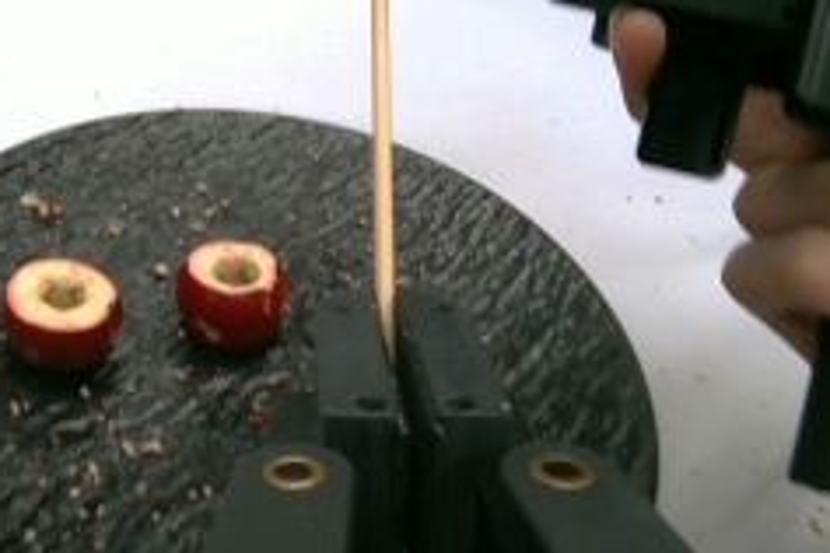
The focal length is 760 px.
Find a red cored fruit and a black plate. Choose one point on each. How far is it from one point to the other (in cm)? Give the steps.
Red cored fruit: pixel (64, 306), depth ≈ 19.7 cm
Black plate: pixel (22, 474), depth ≈ 16.7 cm
Offset in the image plane ≈ 3.7 cm
Depth offset = 19.7 - 16.7 = 3.0 cm
Straight-line distance = √(offset in the image plane² + depth offset²) = √(3.7² + 3.0²) = 4.8 cm
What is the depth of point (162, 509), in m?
0.171
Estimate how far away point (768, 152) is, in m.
0.152
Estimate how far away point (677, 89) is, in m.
0.151
